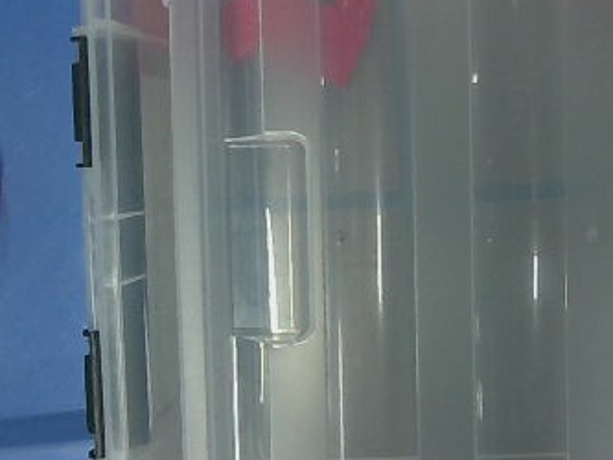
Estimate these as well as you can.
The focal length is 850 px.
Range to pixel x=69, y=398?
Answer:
Approximately 21.4 in.
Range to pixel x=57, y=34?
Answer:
Approximately 20.5 in.
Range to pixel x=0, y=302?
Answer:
Approximately 21.3 in.
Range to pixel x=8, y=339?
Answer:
Approximately 21.3 in.
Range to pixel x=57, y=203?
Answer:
Approximately 20.9 in.
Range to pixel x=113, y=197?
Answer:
Approximately 13.9 in.
